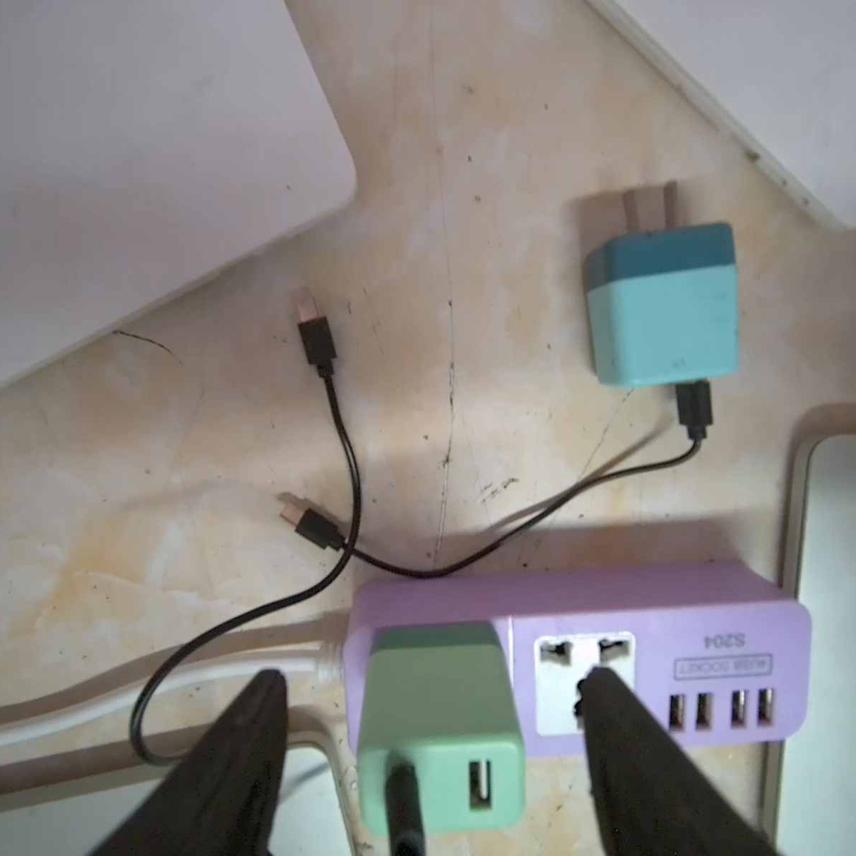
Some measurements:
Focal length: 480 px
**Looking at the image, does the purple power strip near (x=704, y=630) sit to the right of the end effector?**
yes

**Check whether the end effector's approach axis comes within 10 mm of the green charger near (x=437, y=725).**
no

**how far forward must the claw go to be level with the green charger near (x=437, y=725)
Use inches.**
about 0.3 in

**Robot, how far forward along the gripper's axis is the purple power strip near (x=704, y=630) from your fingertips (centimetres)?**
about 5.1 cm

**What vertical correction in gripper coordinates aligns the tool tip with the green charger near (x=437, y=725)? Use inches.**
down by 0.9 in

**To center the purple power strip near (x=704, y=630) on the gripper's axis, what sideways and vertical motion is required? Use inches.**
right by 3.6 in, down by 1.6 in

